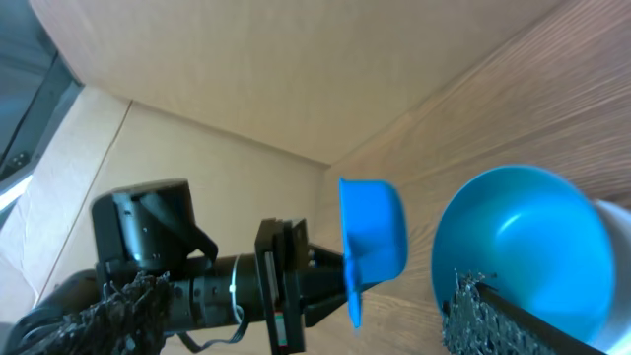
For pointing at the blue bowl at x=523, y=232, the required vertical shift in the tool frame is down.
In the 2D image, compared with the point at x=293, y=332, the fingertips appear higher.
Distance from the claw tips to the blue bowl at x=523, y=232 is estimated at 0.303 m.
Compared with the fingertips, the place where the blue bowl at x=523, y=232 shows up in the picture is higher.
